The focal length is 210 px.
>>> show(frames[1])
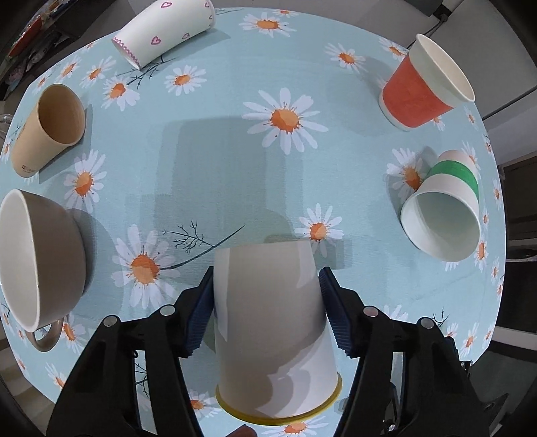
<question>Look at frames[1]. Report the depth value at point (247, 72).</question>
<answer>That's 153 millimeters.</answer>
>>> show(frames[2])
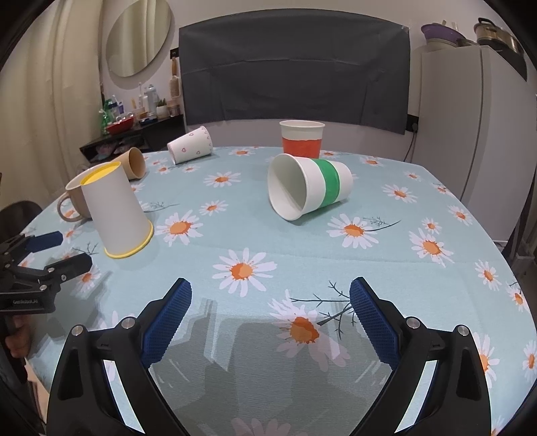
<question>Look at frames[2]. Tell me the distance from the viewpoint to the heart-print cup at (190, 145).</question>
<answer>It's about 403 millimeters away.</answer>
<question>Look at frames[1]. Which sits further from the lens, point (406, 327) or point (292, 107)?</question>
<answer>That would be point (292, 107).</answer>
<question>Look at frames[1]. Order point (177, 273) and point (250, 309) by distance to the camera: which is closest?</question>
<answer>That would be point (250, 309).</answer>
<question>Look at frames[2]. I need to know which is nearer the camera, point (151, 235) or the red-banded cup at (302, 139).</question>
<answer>That would be point (151, 235).</answer>
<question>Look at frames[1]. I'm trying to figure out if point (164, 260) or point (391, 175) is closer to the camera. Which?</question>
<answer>That would be point (164, 260).</answer>
